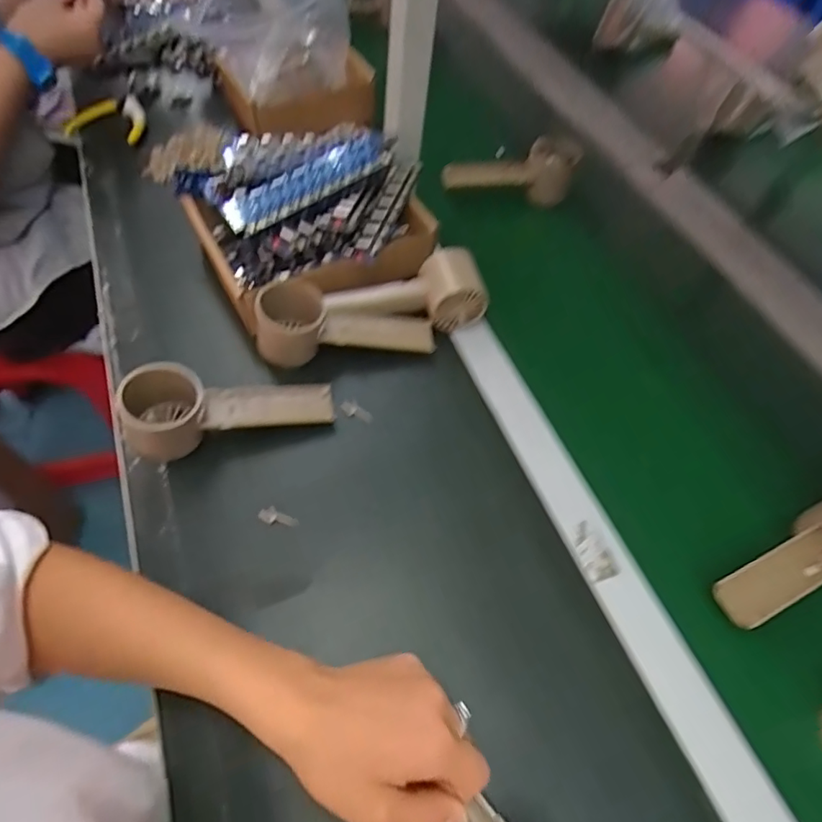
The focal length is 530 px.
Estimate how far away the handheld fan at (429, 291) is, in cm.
48.4
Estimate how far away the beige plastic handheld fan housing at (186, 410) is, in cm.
41.7
